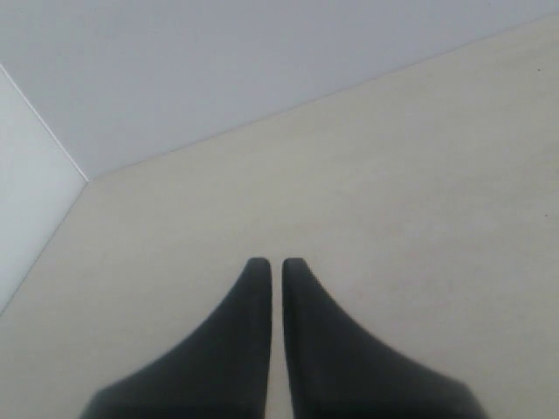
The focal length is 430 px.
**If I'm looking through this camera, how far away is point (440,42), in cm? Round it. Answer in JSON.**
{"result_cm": 59}

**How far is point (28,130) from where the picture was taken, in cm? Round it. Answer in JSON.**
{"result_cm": 59}

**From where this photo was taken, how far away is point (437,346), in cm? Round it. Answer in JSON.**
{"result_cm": 26}

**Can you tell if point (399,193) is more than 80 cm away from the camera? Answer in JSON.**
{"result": false}

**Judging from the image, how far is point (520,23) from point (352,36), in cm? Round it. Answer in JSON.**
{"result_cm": 23}

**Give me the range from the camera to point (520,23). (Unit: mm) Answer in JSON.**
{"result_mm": 582}

